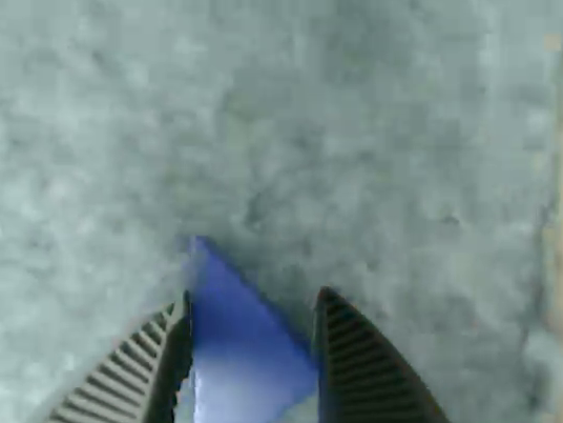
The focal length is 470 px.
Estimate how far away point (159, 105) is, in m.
0.113
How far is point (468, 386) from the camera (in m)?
0.129
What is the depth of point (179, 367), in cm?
11.0
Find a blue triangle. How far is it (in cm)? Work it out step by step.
Pixel: (254, 373)
Endpoints: (193, 358), (308, 358)
Apparent size = 308 - 193 = 115 px
Physical size: about 2.9 cm
Depth = focal length * physical size / apparent size = 470 * 2.9 / 115 = 11.9 cm
